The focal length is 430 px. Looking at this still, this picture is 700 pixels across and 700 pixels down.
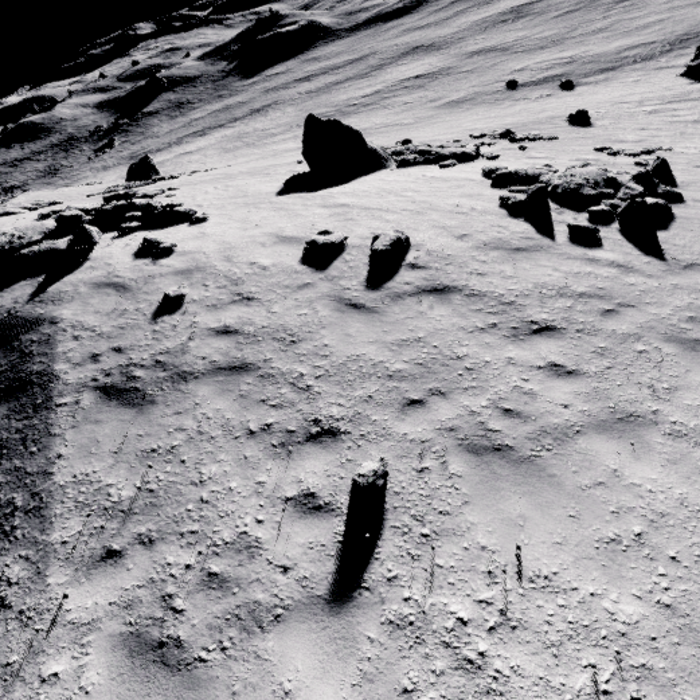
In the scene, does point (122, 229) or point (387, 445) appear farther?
point (122, 229)

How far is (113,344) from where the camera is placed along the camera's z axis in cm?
840

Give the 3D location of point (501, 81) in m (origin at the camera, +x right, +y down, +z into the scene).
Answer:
(15.02, -26.55, 40.28)

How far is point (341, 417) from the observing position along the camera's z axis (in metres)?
6.36

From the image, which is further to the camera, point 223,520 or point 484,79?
point 484,79

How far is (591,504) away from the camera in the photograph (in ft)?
15.8

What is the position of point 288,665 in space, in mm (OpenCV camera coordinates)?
(-551, 2887, 4137)

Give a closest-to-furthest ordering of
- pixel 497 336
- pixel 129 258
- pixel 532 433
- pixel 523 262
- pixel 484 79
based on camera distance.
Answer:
pixel 532 433 → pixel 497 336 → pixel 523 262 → pixel 129 258 → pixel 484 79

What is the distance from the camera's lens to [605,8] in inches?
1983

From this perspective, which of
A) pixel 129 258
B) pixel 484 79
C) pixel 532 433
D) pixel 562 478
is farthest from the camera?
pixel 484 79

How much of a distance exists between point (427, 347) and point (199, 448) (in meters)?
3.85

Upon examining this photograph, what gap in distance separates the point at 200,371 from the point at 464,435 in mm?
4491

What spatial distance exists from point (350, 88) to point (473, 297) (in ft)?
217

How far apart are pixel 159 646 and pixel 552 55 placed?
5500 cm

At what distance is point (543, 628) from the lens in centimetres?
401

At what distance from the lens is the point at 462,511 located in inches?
197

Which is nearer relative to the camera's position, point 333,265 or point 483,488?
point 483,488

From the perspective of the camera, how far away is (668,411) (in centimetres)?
568

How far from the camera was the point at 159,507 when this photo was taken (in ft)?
18.7

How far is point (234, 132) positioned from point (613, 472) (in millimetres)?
69858

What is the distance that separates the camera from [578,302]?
7828mm

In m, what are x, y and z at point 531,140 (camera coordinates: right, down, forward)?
(9.12, -10.54, 20.52)

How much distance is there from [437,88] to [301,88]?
39870 millimetres
